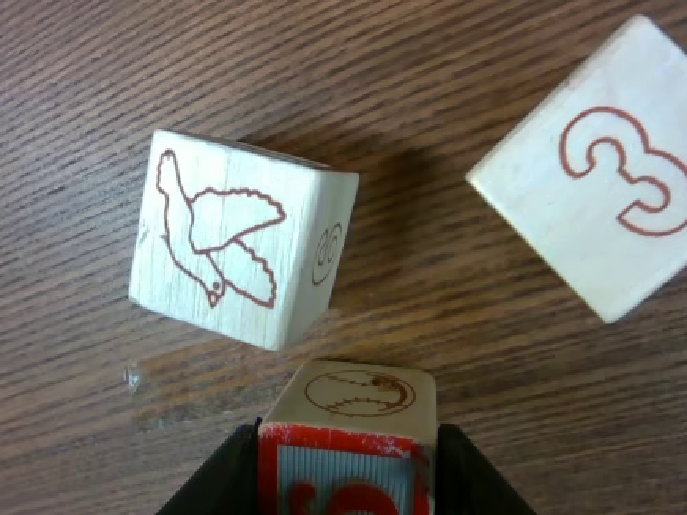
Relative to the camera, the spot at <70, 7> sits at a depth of 11.4 centimetres.
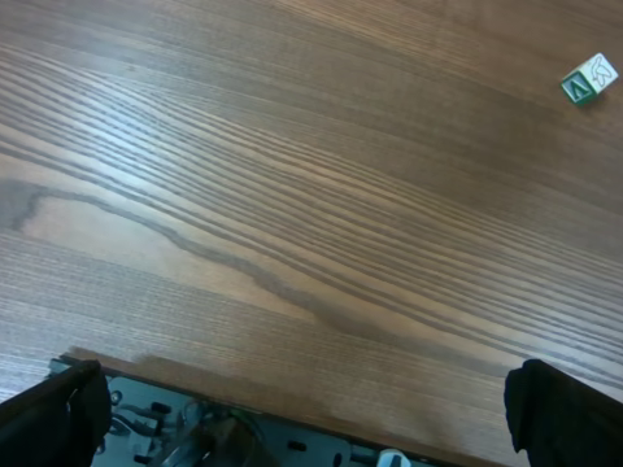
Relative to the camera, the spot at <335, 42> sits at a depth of 39.8 centimetres.
